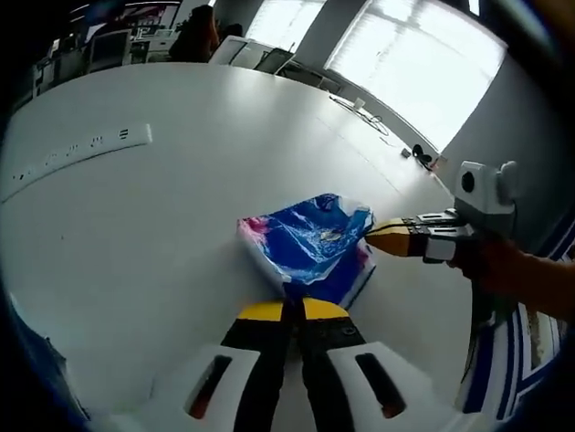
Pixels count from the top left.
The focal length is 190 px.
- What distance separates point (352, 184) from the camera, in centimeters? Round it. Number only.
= 32
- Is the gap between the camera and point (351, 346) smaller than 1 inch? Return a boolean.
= false
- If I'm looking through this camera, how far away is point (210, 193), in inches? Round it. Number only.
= 7
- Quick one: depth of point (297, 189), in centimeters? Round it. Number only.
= 24
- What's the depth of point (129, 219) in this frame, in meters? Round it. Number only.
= 0.12
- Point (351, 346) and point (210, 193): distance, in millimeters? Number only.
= 174
